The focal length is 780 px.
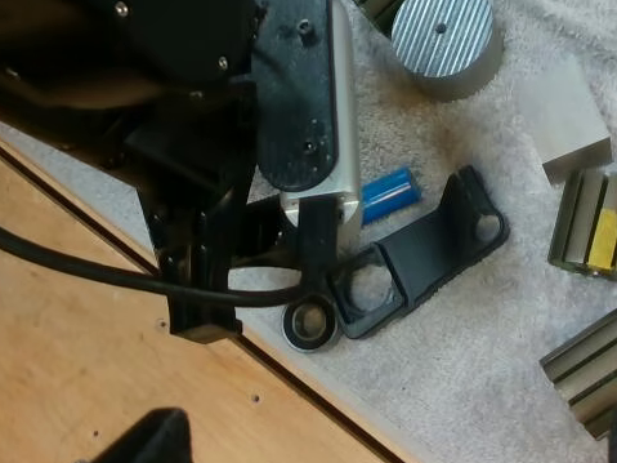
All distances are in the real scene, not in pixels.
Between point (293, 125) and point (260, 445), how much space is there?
205 mm

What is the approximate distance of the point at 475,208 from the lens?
0.362m

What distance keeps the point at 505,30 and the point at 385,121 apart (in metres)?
0.074

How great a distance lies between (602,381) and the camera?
0.308 metres

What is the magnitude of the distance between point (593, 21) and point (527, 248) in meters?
0.113

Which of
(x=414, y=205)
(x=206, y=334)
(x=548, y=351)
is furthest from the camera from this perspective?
(x=414, y=205)

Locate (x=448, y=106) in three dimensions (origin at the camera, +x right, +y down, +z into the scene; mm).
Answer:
(70, -63, 389)

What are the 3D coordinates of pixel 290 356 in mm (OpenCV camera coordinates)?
(-9, 63, 398)

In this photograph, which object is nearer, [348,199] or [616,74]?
[348,199]

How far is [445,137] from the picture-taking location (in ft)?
1.270

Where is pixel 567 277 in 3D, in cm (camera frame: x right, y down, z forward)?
(11.8, 2.1, 35.2)

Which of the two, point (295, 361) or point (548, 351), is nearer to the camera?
point (548, 351)

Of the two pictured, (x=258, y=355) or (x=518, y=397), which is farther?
(x=258, y=355)

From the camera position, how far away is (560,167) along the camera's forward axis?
33.8 cm

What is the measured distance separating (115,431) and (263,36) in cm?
25.9

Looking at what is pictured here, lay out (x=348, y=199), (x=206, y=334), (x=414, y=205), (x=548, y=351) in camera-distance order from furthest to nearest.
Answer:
(x=414, y=205) > (x=548, y=351) > (x=206, y=334) > (x=348, y=199)

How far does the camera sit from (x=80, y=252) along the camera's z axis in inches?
18.14

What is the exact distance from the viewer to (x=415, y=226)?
370 millimetres

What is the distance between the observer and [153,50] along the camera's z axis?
0.199 meters

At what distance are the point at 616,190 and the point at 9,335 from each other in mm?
344

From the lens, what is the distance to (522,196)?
1.201 feet

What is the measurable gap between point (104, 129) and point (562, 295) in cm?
21.3

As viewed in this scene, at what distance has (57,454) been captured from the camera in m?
0.442
